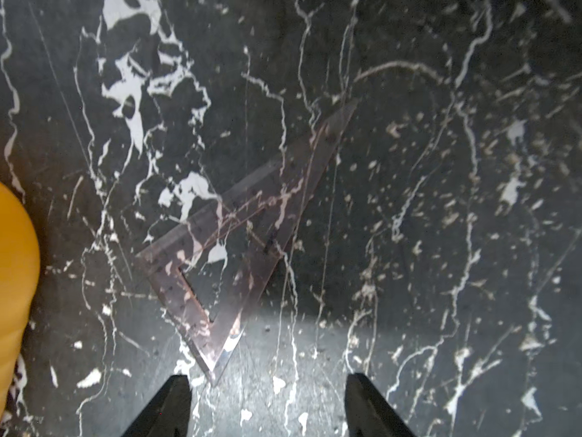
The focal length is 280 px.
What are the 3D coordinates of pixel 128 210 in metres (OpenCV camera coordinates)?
(-0.080, -0.003, 0.132)

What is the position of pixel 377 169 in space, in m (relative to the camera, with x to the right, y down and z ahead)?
(0.037, -0.019, 0.127)

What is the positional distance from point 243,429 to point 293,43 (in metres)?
0.172

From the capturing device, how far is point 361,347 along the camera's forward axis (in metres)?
0.132

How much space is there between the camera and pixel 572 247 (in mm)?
126

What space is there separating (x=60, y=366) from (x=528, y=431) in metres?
0.228

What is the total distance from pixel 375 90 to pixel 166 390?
0.130 metres

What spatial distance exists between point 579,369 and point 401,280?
8.1 centimetres

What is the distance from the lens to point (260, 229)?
0.426ft

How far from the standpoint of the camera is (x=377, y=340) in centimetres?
13.1

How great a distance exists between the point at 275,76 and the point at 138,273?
0.109 m

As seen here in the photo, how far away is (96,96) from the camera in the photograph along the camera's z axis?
0.130 m

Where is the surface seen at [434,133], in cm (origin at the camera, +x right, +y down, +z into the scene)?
(6.0, -3.3, 12.5)

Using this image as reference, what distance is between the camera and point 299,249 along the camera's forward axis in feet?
0.427

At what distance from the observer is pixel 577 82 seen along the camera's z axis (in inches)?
4.82

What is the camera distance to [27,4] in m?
0.130

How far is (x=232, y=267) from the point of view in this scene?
0.132m

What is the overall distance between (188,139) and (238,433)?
0.138 meters
